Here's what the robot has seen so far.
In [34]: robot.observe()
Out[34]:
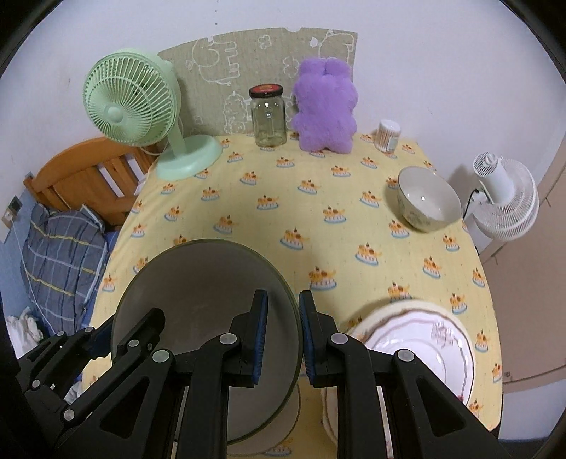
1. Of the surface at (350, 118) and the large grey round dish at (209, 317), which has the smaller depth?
The large grey round dish at (209, 317) is closer.
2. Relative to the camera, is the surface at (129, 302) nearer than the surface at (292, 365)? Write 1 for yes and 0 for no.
0
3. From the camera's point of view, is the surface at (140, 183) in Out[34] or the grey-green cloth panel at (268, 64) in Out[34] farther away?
My answer is the surface at (140, 183) in Out[34].
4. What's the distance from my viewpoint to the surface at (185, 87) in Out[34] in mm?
398 mm or so.
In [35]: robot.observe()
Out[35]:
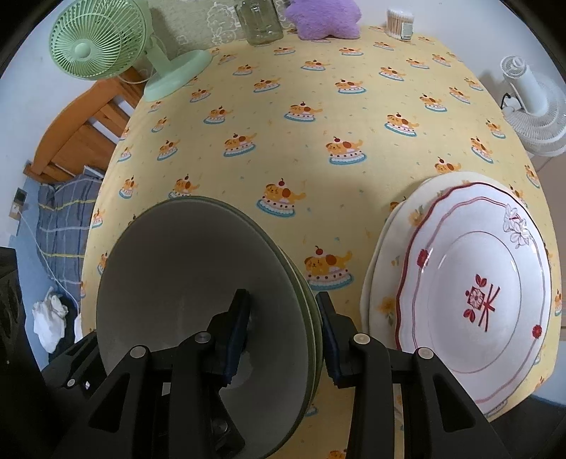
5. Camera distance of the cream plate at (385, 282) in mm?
120 mm or so.
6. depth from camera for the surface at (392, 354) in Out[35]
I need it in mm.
The depth is 71 mm.
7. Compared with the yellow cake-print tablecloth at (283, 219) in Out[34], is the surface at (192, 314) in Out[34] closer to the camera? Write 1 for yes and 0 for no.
1
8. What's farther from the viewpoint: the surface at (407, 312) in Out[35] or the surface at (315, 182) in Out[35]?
The surface at (315, 182) in Out[35], it's more distant.
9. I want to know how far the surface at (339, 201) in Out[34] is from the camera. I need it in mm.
That's 365 mm.
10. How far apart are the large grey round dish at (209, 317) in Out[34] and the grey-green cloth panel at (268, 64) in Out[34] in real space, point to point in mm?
They're about 502 mm apart.
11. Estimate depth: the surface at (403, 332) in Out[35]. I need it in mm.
Its depth is about 102 mm.
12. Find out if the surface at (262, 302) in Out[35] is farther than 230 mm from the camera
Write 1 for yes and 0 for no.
0
